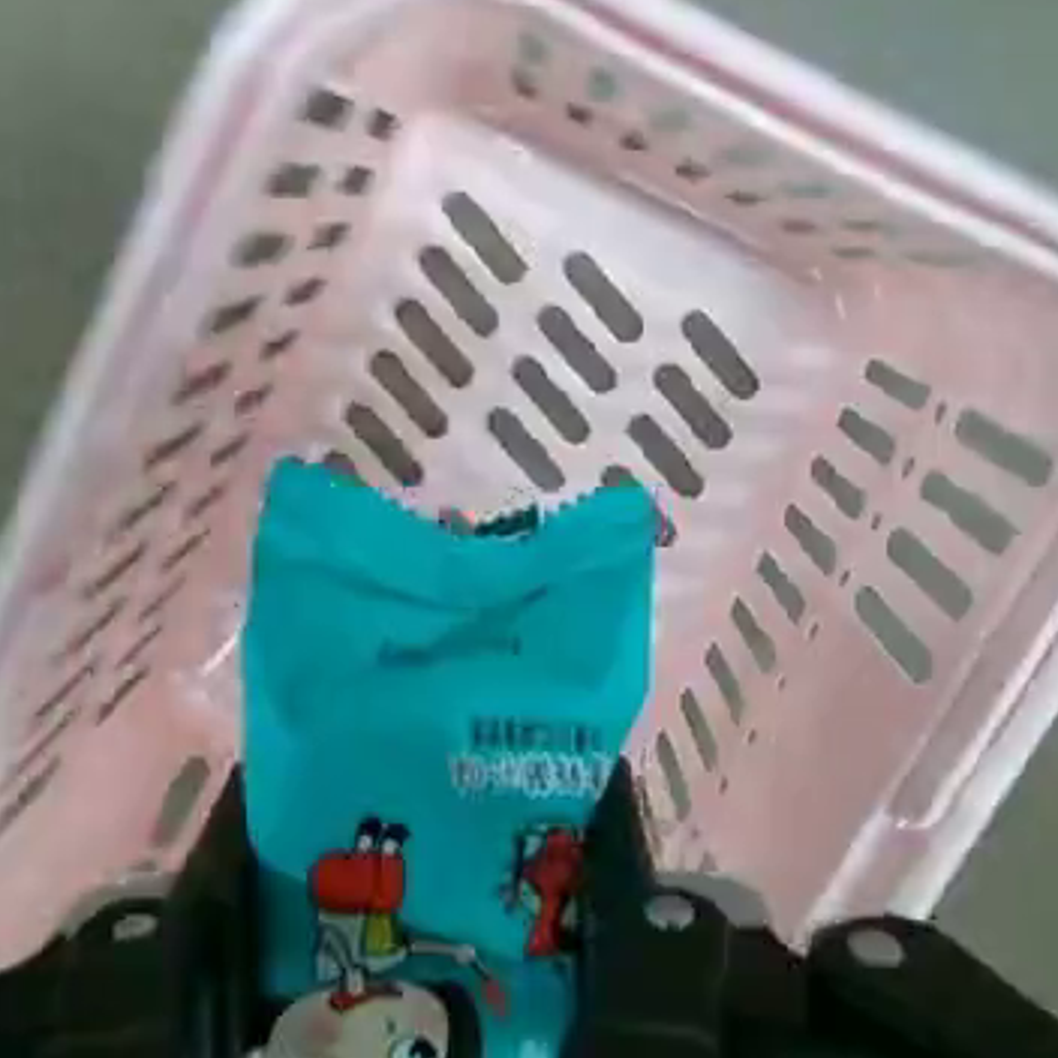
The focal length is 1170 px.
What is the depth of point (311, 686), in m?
0.135
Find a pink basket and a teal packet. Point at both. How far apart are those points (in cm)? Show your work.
Pink basket: at (503, 232), depth ≈ 35.7 cm
Teal packet: at (443, 677), depth ≈ 13.7 cm
Gap in the image plane ≈ 8.4 cm
Depth gap = 35.7 - 13.7 = 22.0 cm
Distance = √(gap in the image plane² + depth gap²) = √(8.4² + 22.0²) = 23.5 cm
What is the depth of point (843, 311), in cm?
35.4
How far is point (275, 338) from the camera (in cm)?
31.5
